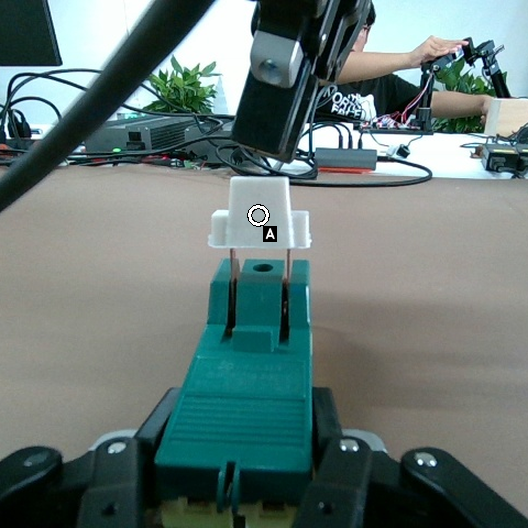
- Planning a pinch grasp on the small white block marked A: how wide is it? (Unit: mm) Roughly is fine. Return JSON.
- {"result_mm": 38}
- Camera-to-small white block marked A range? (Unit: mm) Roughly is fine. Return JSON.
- {"result_mm": 170}
